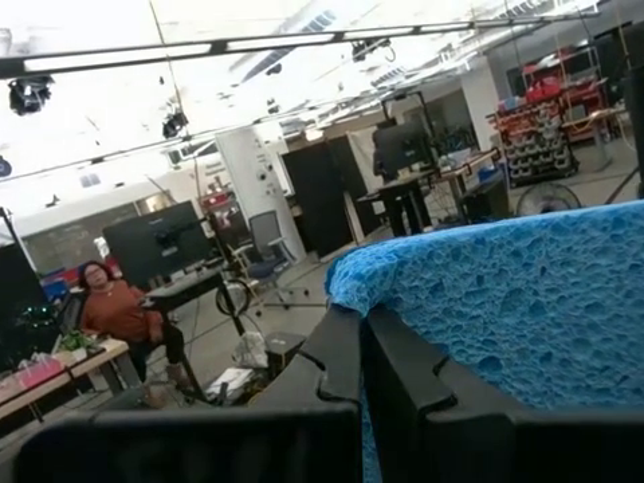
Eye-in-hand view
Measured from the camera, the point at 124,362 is 9ft away.
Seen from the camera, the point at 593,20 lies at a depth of 16ft.
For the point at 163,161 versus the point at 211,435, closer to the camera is the point at 211,435.
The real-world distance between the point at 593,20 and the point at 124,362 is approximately 19ft.
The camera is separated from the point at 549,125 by 17ft.
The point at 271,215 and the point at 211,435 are 17ft apart.
